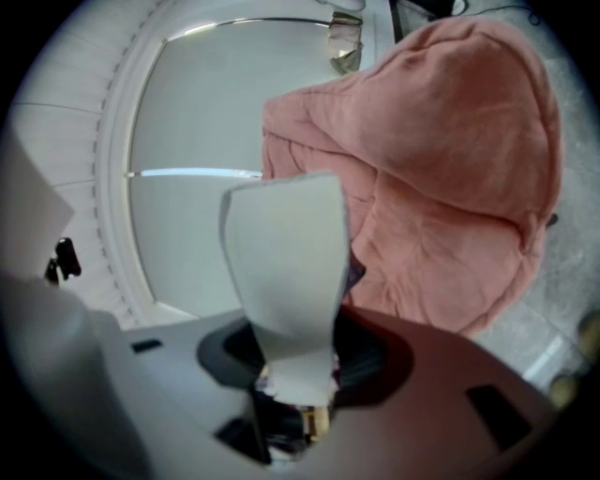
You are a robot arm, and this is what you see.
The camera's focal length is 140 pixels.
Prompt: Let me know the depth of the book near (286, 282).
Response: That's 72 mm.

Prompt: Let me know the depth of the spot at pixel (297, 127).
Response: That's 365 mm.

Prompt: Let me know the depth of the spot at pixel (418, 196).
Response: That's 214 mm.

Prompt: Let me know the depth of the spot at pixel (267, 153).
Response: That's 531 mm.

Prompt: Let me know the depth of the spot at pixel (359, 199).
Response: That's 430 mm.

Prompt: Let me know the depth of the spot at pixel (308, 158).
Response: That's 478 mm.

